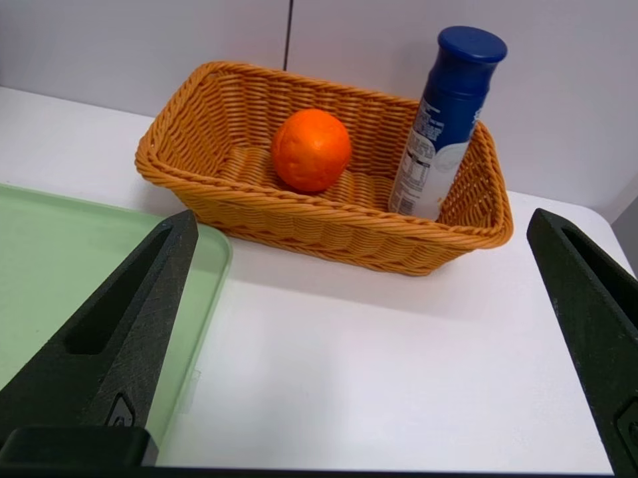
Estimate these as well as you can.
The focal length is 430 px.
the spot at (163, 369) camera range: 296 mm
distance camera to the spot at (419, 451): 285 mm
line length the spot at (619, 68) to the spot at (278, 35): 328 mm
the spot at (419, 451) to the spot at (313, 305) dist: 133 mm
more distant: the spot at (267, 362) or the spot at (278, 35): the spot at (278, 35)
distance camera to the spot at (313, 305): 354 mm
